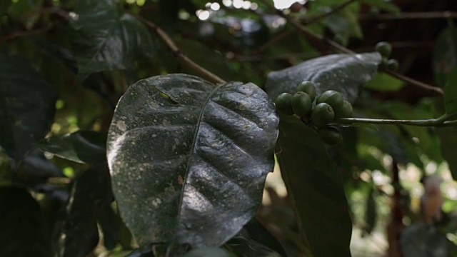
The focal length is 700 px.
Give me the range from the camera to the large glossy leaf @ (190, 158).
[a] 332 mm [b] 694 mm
a

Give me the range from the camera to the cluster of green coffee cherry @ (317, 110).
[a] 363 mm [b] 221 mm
a

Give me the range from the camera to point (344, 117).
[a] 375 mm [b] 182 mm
a

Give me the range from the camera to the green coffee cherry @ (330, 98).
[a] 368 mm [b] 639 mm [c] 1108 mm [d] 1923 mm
a

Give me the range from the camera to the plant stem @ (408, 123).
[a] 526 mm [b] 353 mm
b

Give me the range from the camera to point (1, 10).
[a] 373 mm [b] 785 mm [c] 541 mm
c

